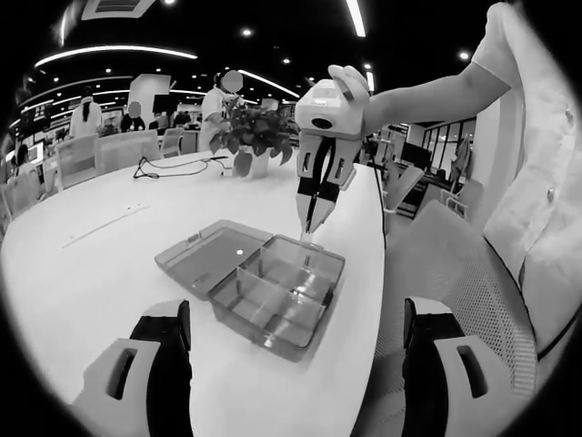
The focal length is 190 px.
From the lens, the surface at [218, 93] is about 131.2 cm away.
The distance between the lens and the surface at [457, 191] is 203.3 cm.
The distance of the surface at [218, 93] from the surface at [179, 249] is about 161.5 cm.
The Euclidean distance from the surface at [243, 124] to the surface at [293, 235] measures 47.2 cm.
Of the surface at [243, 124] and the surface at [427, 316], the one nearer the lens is the surface at [427, 316].
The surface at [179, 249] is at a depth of 24.9 cm.
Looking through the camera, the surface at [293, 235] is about 39.6 cm away.
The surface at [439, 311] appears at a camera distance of 7.0 cm.
